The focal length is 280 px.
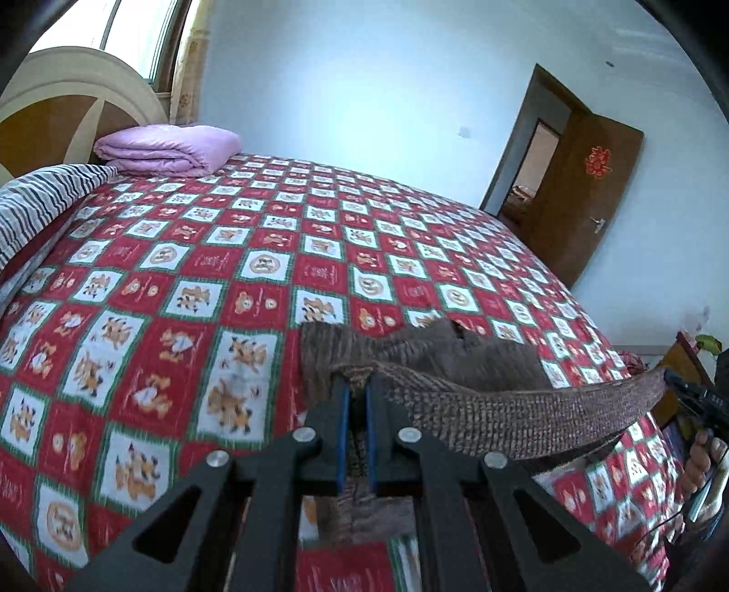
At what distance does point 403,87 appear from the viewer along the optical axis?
153.2cm

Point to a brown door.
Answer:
(587, 191)

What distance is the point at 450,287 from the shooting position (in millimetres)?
564

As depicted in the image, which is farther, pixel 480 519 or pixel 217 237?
pixel 217 237

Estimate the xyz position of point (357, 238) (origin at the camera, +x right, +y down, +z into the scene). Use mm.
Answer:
(4, -164, 631)

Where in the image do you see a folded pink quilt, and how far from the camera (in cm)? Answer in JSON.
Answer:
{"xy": [169, 150], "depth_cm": 63.1}

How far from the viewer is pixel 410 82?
1.51 m

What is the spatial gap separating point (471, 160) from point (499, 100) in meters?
0.64

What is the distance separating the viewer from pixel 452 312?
49.9 cm

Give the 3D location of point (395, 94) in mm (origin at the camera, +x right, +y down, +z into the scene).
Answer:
(287, -1567, 1563)

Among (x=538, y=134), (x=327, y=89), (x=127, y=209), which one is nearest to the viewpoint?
(x=127, y=209)

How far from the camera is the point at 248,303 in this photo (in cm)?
37.4

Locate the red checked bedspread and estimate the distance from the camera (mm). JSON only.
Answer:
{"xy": [192, 273], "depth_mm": 386}

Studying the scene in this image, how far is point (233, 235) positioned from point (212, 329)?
0.808ft

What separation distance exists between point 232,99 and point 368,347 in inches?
78.63

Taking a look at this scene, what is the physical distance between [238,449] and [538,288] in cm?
89.2

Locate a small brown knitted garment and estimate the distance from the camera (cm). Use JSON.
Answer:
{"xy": [456, 364], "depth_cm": 37.4}

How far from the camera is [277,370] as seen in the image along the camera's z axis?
0.992ft

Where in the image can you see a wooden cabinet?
[683, 360]

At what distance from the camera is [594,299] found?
174.5cm

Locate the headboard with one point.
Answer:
[68, 119]

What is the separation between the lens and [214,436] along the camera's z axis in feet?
0.72

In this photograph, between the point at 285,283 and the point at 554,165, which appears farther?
the point at 554,165
